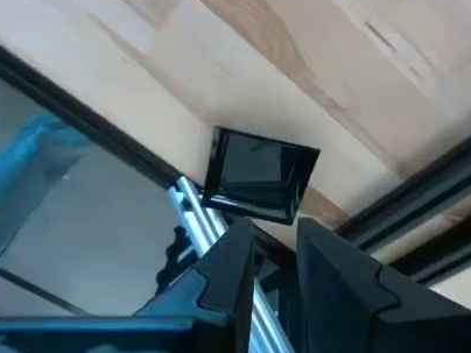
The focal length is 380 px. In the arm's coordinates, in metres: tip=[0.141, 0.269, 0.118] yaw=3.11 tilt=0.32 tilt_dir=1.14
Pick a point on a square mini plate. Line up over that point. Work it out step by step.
Square mini plate: at (260, 169)
Going straight down, the gripper lands at: (295, 72)
Gap right in the image ≈ -0.016 m
Gap up in the image ≈ -0.059 m
Image right, in the arm's axes = (cos(yaw), sin(yaw)) = (cos(3.11), sin(3.11)) = (-1.000, 0.032)
Image up, in the arm's axes = (-sin(yaw), cos(yaw)) = (-0.032, -1.000)
Move = gap right × image right + gap up × image up = -0.016 × (-1.000, 0.032) + (-0.059) × (-0.032, -1.000) = (0.018, 0.058) m
Goal = tip + move = (0.141, 0.269) + (0.018, 0.058) = (0.159, 0.327) m
Distance to move = √(0.018² + 0.058²) = 0.061 m
Lined up before moving (within 0.02 m)? 0.061 ≥ 0.02, so no
